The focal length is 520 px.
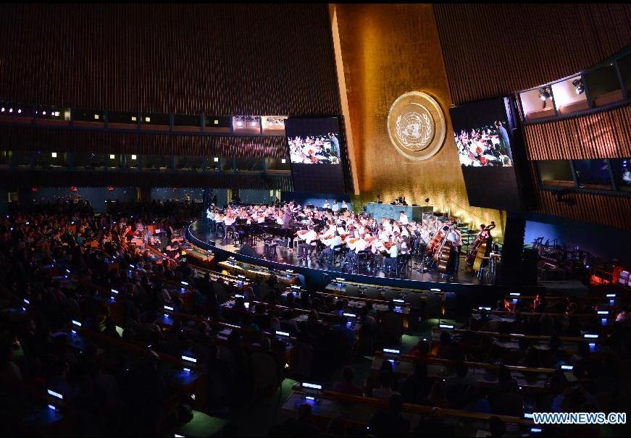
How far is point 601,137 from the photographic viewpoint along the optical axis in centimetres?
1173

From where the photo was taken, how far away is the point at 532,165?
15.2 m

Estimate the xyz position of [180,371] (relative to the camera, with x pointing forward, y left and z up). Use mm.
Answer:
(6820, 1787, -2017)

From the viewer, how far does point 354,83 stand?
23609mm

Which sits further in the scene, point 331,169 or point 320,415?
point 331,169

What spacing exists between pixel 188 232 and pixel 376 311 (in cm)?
1351

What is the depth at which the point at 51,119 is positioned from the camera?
2444 centimetres

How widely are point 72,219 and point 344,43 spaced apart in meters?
14.1

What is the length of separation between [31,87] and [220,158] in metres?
10.00

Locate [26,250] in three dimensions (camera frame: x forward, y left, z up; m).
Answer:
(13.48, 7.54, -0.83)

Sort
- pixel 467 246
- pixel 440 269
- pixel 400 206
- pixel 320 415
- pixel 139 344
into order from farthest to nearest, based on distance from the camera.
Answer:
pixel 400 206
pixel 467 246
pixel 440 269
pixel 139 344
pixel 320 415

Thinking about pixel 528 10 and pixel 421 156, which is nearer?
pixel 528 10

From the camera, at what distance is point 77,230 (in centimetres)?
1927

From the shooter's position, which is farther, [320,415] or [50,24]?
[50,24]

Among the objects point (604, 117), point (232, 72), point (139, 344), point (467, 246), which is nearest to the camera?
point (139, 344)

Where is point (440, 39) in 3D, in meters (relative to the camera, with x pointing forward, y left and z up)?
(16.62, -4.03, 5.78)

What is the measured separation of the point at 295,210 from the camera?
2002cm

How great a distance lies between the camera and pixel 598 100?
1160 cm

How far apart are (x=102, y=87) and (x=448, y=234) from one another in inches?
694

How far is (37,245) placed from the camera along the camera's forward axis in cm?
1552

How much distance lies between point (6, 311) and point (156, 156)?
20906mm

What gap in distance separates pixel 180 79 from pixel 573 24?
58.6 ft

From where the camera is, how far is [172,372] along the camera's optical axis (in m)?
6.79
